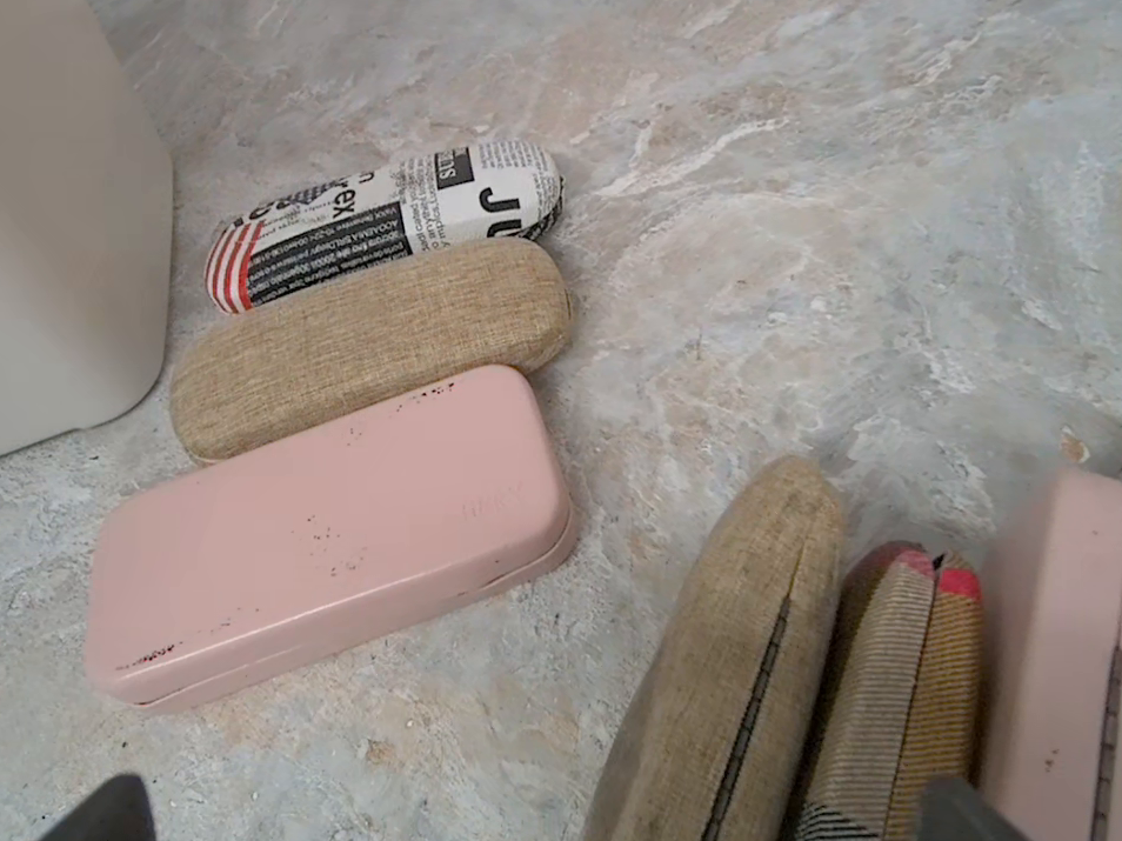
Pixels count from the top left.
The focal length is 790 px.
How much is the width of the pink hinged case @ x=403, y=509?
~2.8in
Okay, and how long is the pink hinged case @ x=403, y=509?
~6.5in
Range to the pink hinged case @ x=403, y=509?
~10.3in
